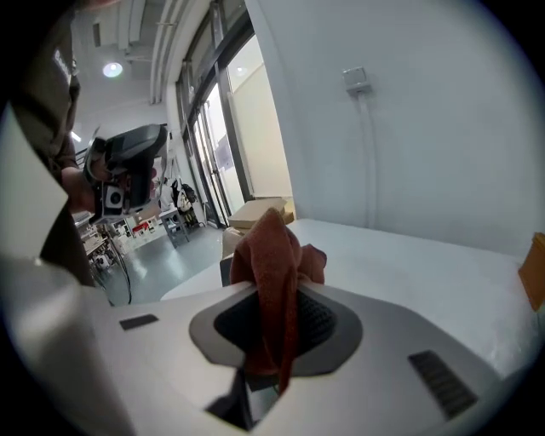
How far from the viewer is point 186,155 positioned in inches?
112.32

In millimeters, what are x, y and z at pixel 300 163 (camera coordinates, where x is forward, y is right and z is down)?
(548, 116, -245)

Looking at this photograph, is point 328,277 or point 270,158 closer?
point 328,277

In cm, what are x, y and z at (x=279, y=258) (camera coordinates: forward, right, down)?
(9.4, 0.4, 3.1)

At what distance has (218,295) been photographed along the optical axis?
0.072m

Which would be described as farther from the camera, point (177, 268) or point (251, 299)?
point (177, 268)

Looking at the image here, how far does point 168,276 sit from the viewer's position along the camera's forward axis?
1.549 meters

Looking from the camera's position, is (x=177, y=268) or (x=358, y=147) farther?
(x=177, y=268)

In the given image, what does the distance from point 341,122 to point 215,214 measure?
272.5cm

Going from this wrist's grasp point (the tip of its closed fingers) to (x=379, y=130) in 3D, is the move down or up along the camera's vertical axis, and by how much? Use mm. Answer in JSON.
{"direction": "up", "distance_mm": 338}

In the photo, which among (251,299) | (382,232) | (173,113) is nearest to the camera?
(251,299)

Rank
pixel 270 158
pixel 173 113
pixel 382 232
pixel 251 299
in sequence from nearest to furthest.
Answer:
1. pixel 251 299
2. pixel 382 232
3. pixel 270 158
4. pixel 173 113

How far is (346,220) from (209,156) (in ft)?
7.015

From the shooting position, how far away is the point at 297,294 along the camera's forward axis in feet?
0.287

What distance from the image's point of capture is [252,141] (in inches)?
47.06

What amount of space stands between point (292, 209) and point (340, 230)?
318 mm

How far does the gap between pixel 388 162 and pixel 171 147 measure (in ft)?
15.238

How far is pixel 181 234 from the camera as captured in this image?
2698mm

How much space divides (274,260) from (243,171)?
1.478m

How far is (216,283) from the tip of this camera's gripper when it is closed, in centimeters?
27.1

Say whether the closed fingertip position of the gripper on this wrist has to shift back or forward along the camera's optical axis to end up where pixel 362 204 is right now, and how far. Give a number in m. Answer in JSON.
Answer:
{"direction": "forward", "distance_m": 0.333}

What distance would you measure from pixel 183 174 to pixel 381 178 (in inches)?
151.57

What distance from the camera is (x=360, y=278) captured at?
23.0 centimetres

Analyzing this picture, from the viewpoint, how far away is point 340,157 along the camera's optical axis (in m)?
0.433

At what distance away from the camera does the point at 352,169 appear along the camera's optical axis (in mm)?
422

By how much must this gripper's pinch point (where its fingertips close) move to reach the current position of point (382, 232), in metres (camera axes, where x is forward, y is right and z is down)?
(0.221, 0.342, -0.005)

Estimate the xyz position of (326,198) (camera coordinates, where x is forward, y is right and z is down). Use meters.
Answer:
(0.532, 0.227, -0.081)
